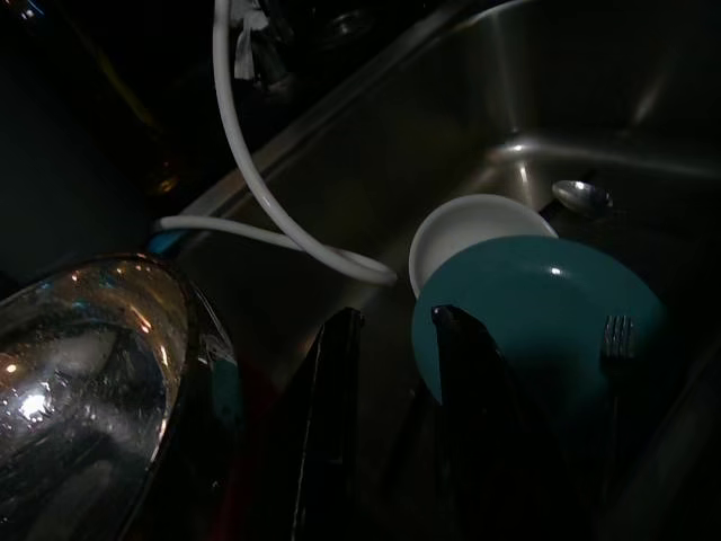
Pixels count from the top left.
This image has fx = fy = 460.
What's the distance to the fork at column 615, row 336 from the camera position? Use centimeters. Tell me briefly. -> Measured from the camera, the fork at column 615, row 336 is 36.6 cm away.
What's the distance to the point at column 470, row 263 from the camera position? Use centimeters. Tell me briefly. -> Measured from the camera, the point at column 470, row 263 is 43.0 cm away.
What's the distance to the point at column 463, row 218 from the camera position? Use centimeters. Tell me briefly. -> Measured from the camera, the point at column 463, row 218 is 46.0 cm away.
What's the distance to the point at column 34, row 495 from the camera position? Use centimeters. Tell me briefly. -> Measured from the camera, the point at column 34, row 495 is 18.4 cm away.
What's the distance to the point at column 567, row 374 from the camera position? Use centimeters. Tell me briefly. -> Measured from the camera, the point at column 567, row 374 is 36.4 cm away.
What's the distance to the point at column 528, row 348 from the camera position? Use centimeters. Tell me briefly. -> Measured from the camera, the point at column 528, row 348 is 38.4 cm away.
